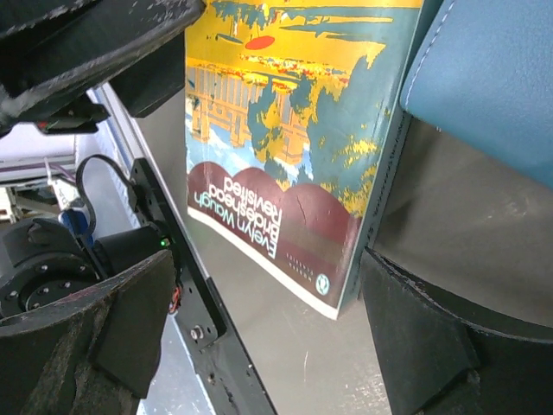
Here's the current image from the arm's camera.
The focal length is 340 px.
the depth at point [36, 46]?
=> 0.129 m.
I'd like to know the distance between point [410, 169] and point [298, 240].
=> 0.061 m.
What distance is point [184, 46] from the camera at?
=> 0.204 m.
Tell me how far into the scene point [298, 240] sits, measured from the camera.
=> 0.166 m.
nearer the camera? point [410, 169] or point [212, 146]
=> Point [410, 169].
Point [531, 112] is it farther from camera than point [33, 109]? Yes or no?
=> No.
